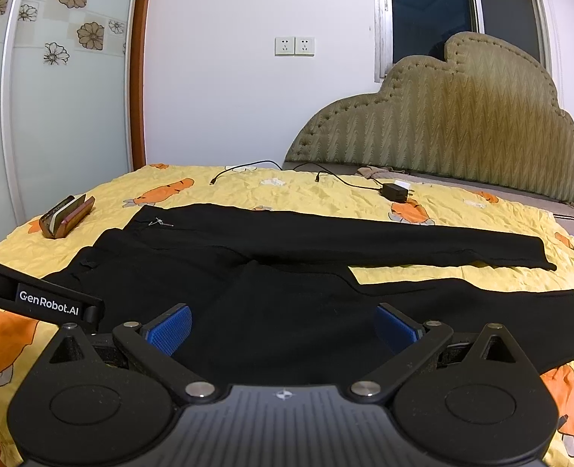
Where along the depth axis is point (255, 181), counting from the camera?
0.741 m
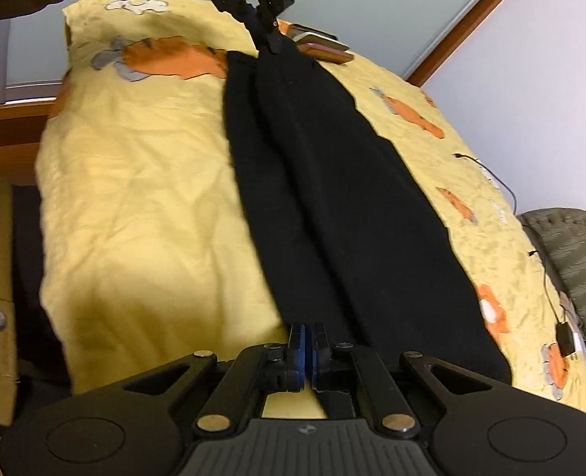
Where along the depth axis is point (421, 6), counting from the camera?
0.917 m
